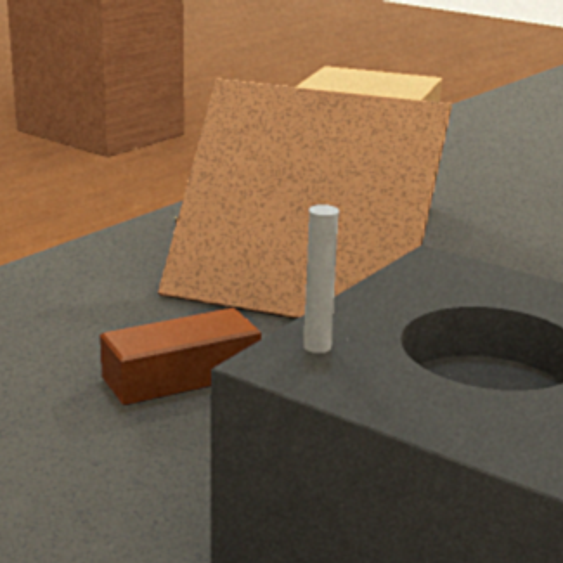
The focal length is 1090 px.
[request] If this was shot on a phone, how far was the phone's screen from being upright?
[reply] 24°.
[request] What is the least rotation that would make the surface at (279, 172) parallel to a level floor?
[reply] 50°.
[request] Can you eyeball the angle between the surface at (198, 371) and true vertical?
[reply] 0°.
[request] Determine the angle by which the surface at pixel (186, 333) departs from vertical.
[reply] 90°.
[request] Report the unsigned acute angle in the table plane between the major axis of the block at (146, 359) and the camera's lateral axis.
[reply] 28°.
